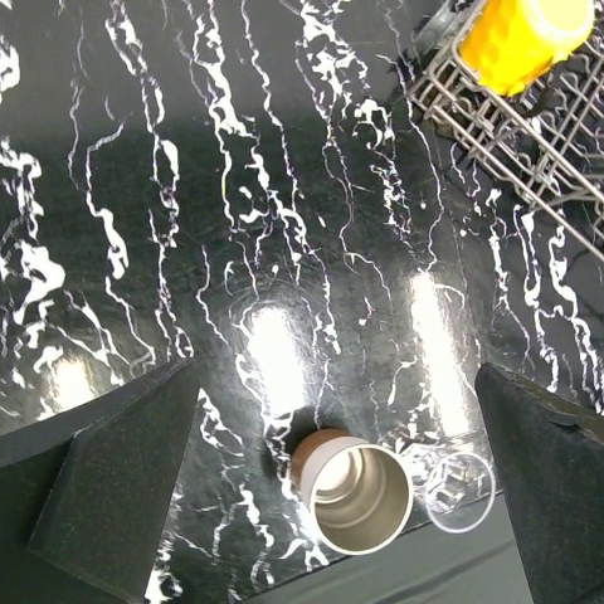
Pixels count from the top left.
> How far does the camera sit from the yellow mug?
The yellow mug sits 41.1cm from the camera.
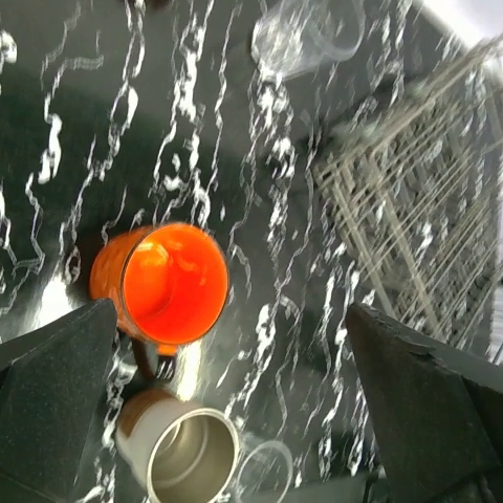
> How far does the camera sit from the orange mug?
The orange mug sits 35.5cm from the camera.
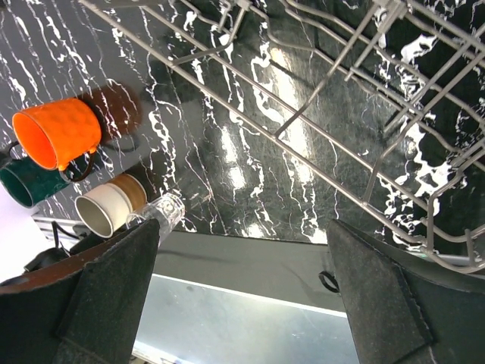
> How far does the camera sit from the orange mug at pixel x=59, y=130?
The orange mug at pixel x=59, y=130 sits 41.0cm from the camera.
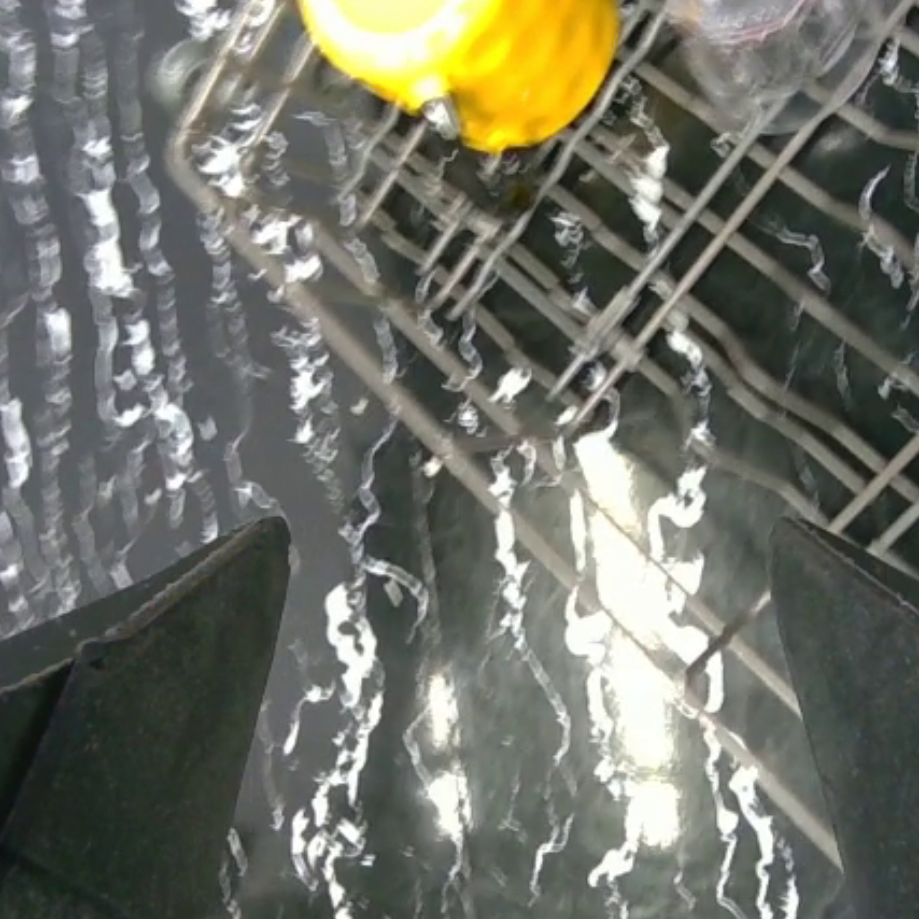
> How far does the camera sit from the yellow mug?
The yellow mug sits 25.9cm from the camera.
